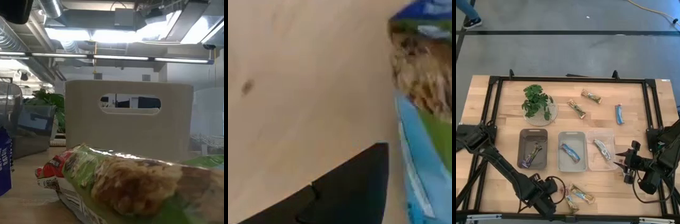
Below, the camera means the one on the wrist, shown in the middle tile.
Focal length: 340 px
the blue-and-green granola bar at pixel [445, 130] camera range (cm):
10
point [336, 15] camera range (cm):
12
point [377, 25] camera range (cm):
12
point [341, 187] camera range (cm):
8
